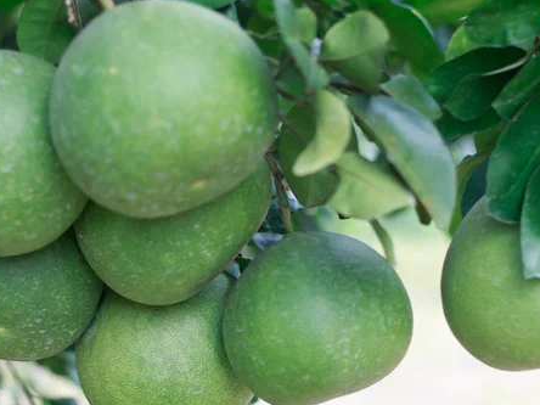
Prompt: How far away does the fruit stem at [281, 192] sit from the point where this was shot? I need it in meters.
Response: ~1.000 m

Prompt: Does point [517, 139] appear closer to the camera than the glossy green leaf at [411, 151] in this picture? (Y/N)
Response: N

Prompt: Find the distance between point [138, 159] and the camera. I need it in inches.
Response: ~30.8 in

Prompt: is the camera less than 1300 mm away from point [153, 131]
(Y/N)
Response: Y

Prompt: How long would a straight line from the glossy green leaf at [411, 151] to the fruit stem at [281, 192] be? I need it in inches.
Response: ~8.5 in

